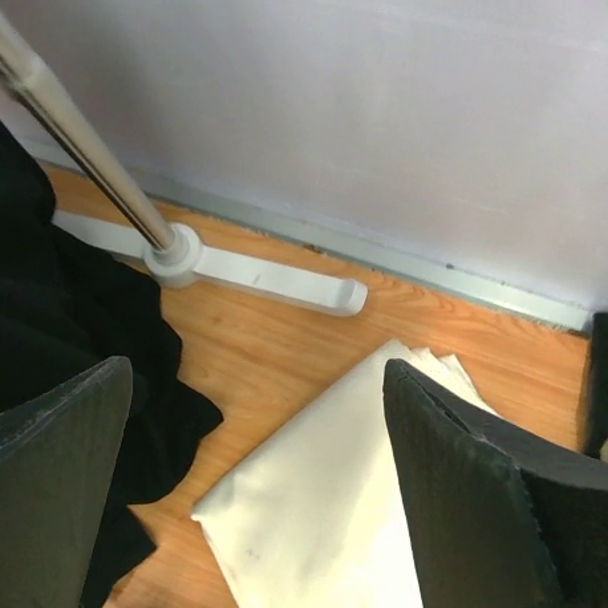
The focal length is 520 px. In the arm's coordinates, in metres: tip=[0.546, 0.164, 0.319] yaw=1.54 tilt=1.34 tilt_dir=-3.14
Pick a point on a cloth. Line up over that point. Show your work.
Cloth: at (303, 523)
Going straight down, the gripper lands at: (312, 493)
Gap right in the picture ≈ -0.007 m
Gap up in the picture ≈ -0.021 m
Picture right, in the arm's axes = (cos(yaw), sin(yaw)) = (cos(1.54), sin(1.54)) = (0.031, 1.000)
Picture up, in the arm's axes = (-sin(yaw), cos(yaw)) = (-1.000, 0.031)
Move = gap right × picture right + gap up × picture up = -0.007 × (0.031, 1.000) + (-0.021) × (-1.000, 0.031) = (0.021, -0.008) m
Goal = tip + move = (0.546, 0.164) + (0.021, -0.008) = (0.567, 0.156) m
Distance to move = √(0.021² + (-0.008)²) = 0.022 m
Lined up already (within 0.02 m)? 0.022 ≥ 0.02, so no
